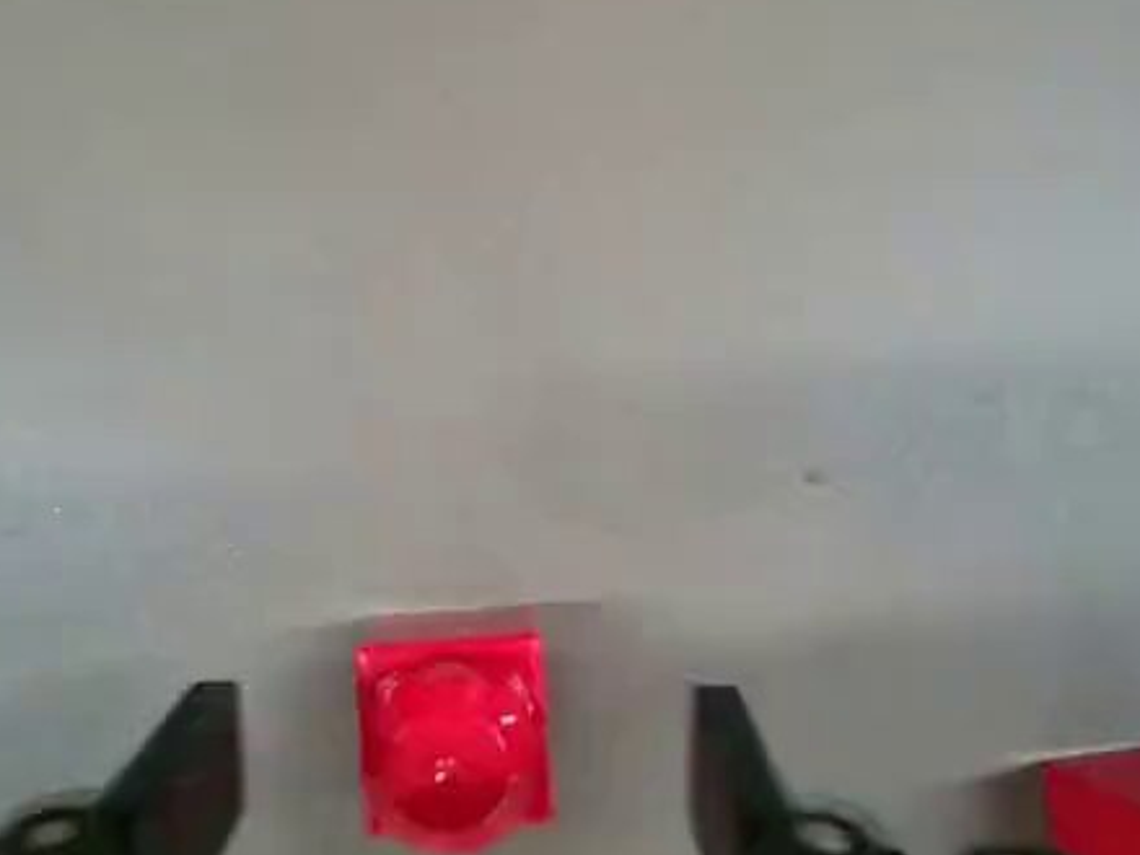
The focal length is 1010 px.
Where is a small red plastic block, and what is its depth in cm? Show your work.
Pixel: (452, 718)
Opposite edges: (358, 739), (547, 728)
Apparent span = √((547 - 358)² + (739 - 728)²) = 189 px
Real span ≈ 3.2 cm
Distance = focal length · real span / apparent span = 1010 · 3.2 / 189 = 17.1 cm
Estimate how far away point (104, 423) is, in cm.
20.6
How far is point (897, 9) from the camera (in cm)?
22.0
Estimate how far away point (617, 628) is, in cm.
20.5
